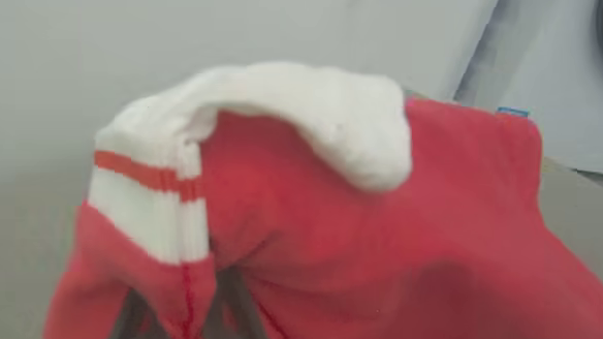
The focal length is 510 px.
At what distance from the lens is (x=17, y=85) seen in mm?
441

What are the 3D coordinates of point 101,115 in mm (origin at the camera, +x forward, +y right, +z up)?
(516, -209, 58)

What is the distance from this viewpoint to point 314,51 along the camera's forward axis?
2.321 ft

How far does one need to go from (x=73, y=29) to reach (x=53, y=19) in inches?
0.86

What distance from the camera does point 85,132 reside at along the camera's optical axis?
509mm

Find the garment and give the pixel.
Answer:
(379, 289)

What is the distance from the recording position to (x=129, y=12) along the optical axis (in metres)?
0.494

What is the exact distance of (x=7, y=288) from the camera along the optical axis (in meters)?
0.327

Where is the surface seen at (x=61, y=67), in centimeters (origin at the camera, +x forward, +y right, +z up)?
(46.6, -22.8, 9.9)

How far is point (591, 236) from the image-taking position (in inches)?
20.60

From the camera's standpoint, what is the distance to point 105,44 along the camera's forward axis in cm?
49.0

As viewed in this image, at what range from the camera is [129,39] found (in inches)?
19.96
